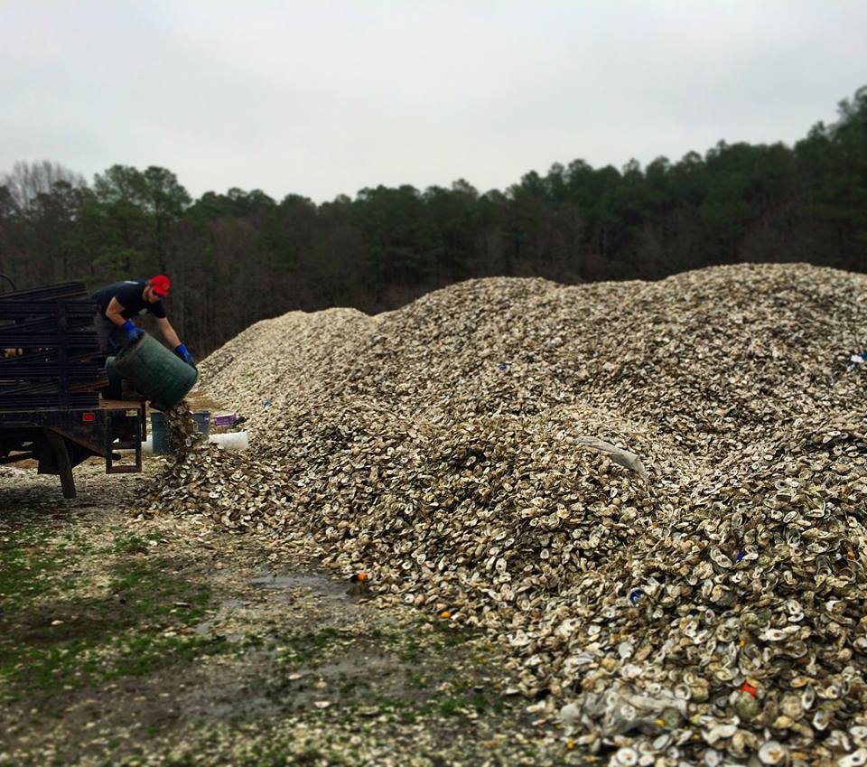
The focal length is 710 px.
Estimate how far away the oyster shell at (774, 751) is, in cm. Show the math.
Endpoints: (757, 753), (787, 753)
Physical size ≈ 17.4 cm
Size in pixels = 787 - 757 = 30 px
Depth = focal length * physical size / size in pixels = 710 * 17.4 / 30 = 411.8 cm
